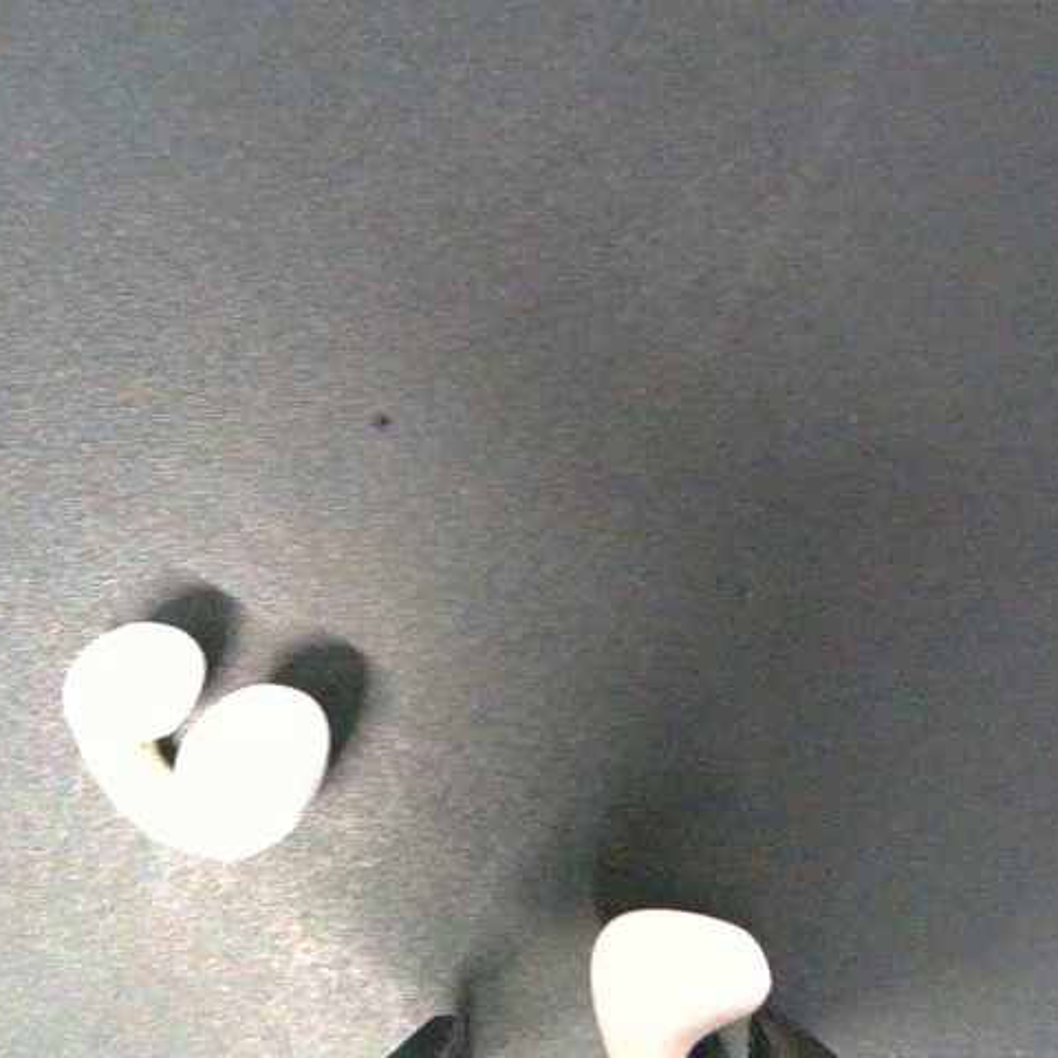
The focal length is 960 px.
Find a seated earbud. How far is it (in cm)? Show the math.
Pixel: (219, 803)
Edge pixels: (65, 683), (307, 806)
Size in pixels = sqrt((307 - 65)**2 + (806 - 683)**2) = 271 px
Real size ~ 2.8 cm
Depth = focal length * real size / size in pixels = 960 * 2.8 / 271 = 9.9 cm
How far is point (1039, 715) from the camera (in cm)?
10.4
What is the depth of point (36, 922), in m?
0.111
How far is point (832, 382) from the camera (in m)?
0.100
